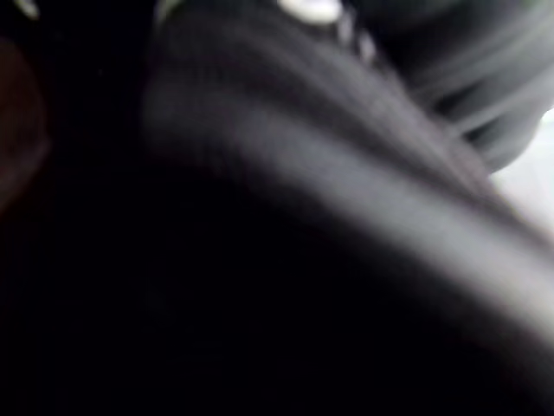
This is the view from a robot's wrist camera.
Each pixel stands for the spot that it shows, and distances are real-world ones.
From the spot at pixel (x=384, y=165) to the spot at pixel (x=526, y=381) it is 5.7 cm.
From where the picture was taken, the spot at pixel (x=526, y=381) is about 5.4 cm away.
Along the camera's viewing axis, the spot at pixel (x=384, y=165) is 7.3 cm out.
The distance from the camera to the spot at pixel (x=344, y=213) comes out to 6.7 cm.
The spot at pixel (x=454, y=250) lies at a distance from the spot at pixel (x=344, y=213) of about 2.9 cm.
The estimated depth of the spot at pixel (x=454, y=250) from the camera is 6.5 cm.
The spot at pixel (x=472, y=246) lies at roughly 6.6 cm from the camera.
